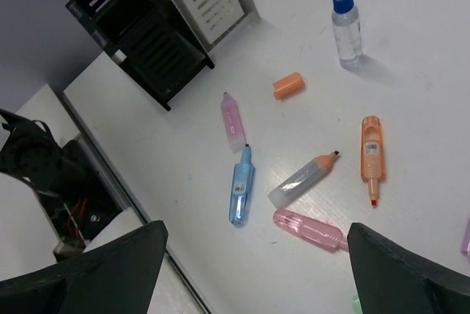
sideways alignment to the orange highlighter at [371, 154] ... right 0.125 m
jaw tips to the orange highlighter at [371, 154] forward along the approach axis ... 0.190 m
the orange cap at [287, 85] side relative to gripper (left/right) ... right
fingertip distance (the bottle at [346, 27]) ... 0.324 m
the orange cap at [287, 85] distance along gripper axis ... 0.316 m
